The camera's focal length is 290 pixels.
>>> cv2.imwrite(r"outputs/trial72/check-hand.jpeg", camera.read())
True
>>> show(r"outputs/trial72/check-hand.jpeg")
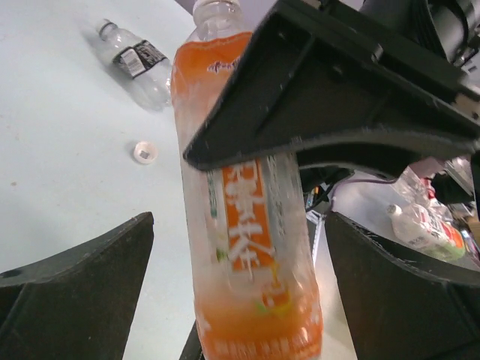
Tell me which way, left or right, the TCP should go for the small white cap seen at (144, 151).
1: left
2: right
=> 1: left
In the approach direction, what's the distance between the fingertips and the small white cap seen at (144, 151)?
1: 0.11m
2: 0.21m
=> 2: 0.21m
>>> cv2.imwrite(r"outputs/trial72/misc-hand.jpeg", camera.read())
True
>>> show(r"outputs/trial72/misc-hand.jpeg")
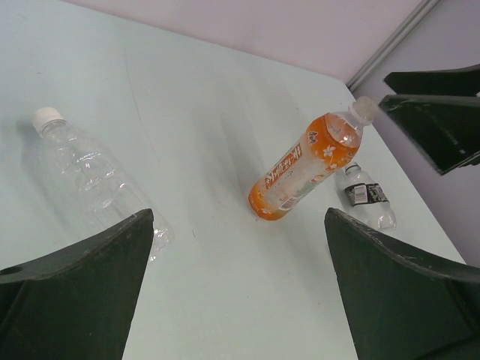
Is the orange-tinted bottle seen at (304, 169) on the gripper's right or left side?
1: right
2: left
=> 1: right
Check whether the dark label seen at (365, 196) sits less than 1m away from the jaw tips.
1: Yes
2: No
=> 1: Yes
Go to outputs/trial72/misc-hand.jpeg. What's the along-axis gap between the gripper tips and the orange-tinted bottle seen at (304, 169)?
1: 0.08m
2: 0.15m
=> 2: 0.15m
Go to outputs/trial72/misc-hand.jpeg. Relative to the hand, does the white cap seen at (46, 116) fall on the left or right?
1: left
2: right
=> 1: left
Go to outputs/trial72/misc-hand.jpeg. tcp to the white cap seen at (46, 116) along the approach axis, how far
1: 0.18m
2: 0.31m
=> 1: 0.18m
